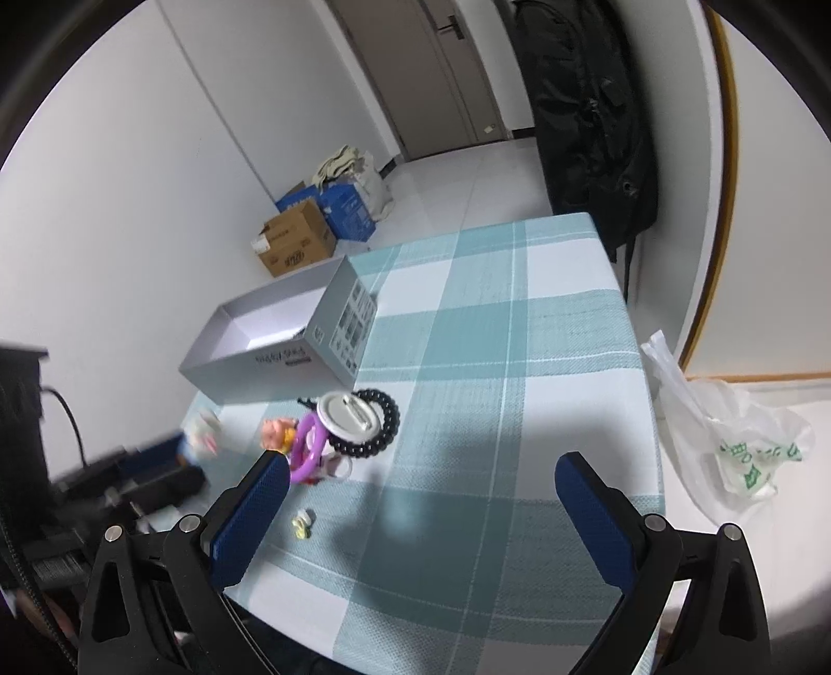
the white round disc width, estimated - 4 centimetres
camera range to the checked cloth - 20 centimetres
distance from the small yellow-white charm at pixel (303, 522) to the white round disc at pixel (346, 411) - 8 centimetres
